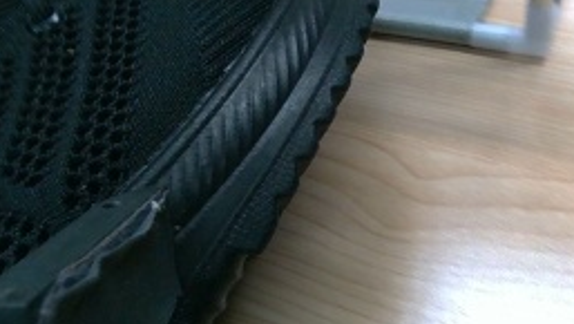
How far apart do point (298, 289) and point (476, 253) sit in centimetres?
6.7

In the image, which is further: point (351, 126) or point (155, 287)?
point (351, 126)

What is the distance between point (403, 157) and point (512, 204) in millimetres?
49

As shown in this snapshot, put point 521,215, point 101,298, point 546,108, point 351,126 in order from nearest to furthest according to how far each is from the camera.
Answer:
point 101,298 < point 521,215 < point 546,108 < point 351,126

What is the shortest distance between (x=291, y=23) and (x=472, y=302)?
0.355 ft

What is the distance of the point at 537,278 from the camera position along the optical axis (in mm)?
154

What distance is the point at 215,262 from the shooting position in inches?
4.14

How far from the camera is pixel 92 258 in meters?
0.069

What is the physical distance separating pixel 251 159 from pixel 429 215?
9.6cm

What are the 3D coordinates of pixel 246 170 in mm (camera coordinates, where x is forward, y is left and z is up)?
(111, 8, -2)

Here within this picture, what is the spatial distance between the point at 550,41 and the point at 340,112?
0.100 meters

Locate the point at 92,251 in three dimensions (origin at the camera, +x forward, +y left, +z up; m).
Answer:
(0.070, 0.026, -0.012)

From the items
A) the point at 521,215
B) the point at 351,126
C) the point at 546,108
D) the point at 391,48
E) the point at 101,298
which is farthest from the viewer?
the point at 391,48

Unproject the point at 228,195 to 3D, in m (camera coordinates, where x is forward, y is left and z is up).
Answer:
(0.107, 0.012, -0.007)

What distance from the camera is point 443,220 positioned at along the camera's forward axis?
7.00 inches

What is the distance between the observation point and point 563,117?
0.611 ft

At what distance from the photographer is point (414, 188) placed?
19.0 centimetres

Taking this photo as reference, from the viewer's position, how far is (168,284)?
0.088 m

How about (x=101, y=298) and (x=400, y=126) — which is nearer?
(x=101, y=298)

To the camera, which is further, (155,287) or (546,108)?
(546,108)

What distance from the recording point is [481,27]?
0.714 feet

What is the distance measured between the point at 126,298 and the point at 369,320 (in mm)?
110

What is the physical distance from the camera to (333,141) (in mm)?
216
